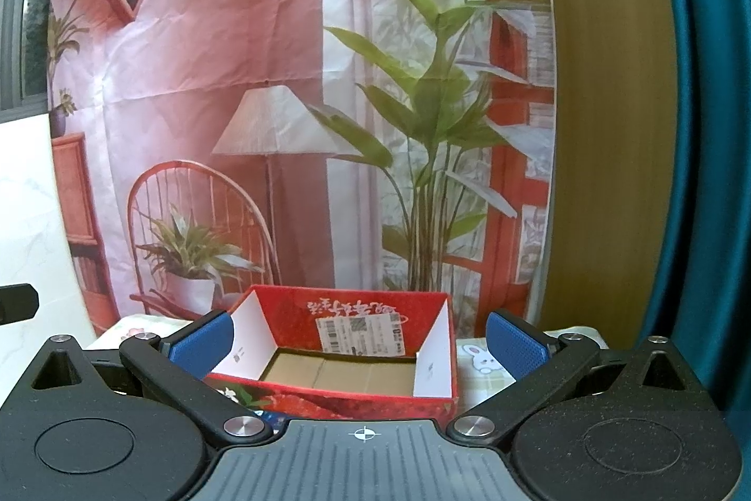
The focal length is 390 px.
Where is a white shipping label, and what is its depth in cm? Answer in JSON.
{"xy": [368, 334], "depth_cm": 58.9}
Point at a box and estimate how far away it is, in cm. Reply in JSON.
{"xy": [318, 353], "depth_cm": 61.5}
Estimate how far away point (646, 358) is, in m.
0.069
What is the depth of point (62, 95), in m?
0.803
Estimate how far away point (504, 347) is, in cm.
11.2
